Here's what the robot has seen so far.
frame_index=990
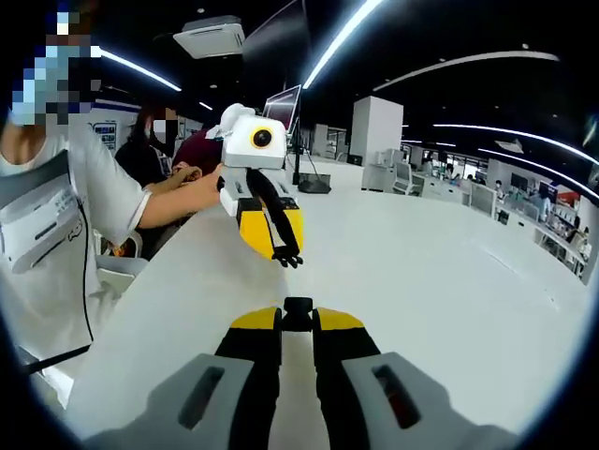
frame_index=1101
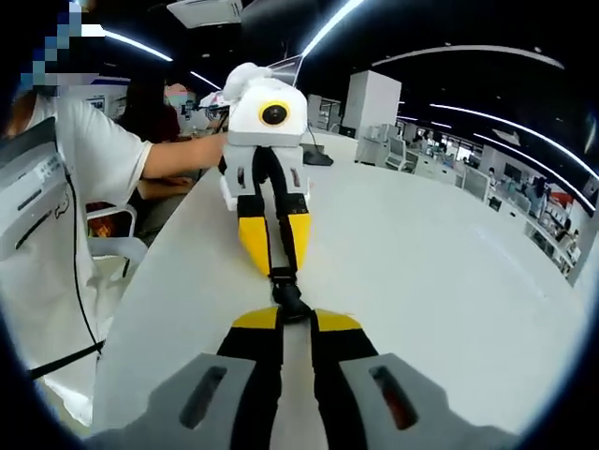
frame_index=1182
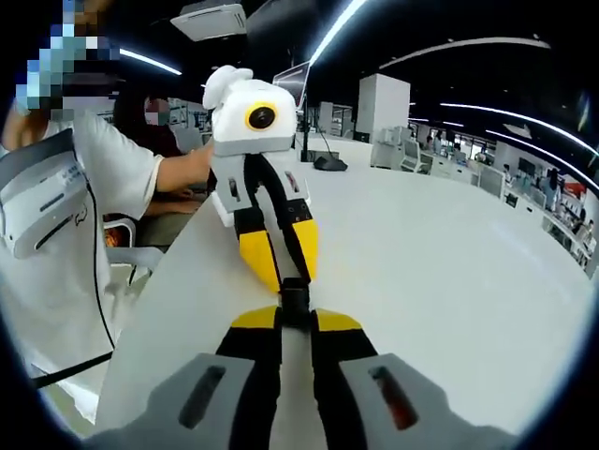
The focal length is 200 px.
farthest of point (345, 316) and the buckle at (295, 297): buckle at (295, 297)
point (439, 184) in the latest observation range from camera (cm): 59
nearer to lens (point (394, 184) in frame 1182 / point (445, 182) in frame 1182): point (394, 184) in frame 1182
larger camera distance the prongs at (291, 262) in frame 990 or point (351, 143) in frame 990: point (351, 143) in frame 990
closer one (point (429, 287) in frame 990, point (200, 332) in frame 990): point (200, 332) in frame 990
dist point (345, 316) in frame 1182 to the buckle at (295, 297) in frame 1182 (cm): 4
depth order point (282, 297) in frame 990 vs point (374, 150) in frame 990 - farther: point (374, 150) in frame 990
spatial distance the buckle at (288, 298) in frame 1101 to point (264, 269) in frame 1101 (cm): 3
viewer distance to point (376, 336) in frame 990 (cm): 13
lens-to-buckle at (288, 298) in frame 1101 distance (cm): 13
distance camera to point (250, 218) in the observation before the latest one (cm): 16
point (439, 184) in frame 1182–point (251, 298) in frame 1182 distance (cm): 74
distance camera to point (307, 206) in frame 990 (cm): 45
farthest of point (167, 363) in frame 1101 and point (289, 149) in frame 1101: point (289, 149) in frame 1101
